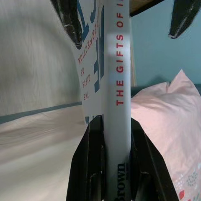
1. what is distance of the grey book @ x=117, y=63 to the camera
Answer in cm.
~7.7 cm
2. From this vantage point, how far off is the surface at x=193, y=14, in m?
~0.085 m
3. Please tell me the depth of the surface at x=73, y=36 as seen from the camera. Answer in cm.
~9.1 cm
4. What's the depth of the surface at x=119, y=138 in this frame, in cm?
~7.3 cm
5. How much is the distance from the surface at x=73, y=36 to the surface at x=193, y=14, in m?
~0.063 m
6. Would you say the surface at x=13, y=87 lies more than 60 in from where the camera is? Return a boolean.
False
